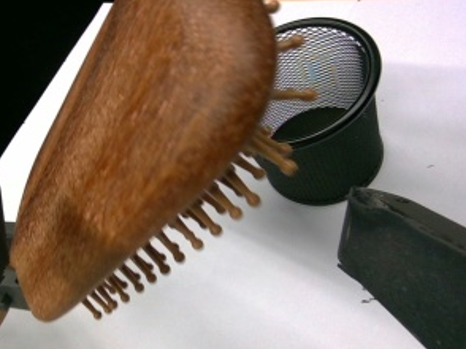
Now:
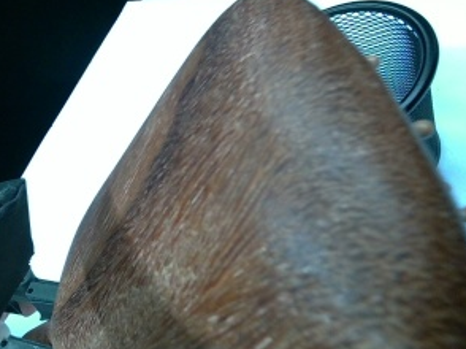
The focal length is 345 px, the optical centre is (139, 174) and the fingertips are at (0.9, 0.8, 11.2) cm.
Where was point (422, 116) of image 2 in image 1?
[368, 120]
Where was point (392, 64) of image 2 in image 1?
[344, 74]
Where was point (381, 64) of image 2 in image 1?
[335, 74]
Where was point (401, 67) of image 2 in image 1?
[352, 77]
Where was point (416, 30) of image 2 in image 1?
[363, 47]
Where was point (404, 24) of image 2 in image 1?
[354, 40]
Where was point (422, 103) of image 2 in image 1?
[368, 109]
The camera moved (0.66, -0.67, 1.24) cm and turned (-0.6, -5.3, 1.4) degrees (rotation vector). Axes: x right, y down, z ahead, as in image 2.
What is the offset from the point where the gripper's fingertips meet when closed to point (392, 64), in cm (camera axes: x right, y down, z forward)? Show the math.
In image 1: (344, 74)
Lens distortion: small
Corrected for the turn = (344, 74) rotated by (0.6, 5.3, -1.4) degrees = (388, 58)
Parallax in y = 58 - 64 = -6 px, too small to triangulate
Depth ~ 17.7 cm
Right of the camera = (x - centre x) * depth / focal length = (392 - 139) * 17.7 / 345 = 13.0 cm
Down from the camera = (y - centre y) * depth / focal length = (64 - 174) * 17.7 / 345 = -5.6 cm
From the fingertips = (right, down, depth) - fingertips = (13.0, -5.6, 17.7) - (0.9, 0.8, 11.2) = (12.1, -6.4, 6.5) cm
Would the fingertips close on that exact spot? no
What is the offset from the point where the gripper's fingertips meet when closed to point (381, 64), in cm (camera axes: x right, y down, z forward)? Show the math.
In image 1: (335, 74)
Lens distortion: small
Corrected for the turn = (335, 74) rotated by (0.6, 5.3, -1.4) degrees = (378, 58)
Parallax in y = 58 - 64 = -6 px, too small to triangulate
Depth ~ 18.8 cm
Right of the camera ~ 13.3 cm
Down from the camera ~ -6.1 cm
From the fingertips = (right, down, depth) - fingertips = (13.3, -6.1, 18.8) - (0.9, 0.8, 11.2) = (12.4, -6.9, 7.6) cm
Would the fingertips close on that exact spot? no
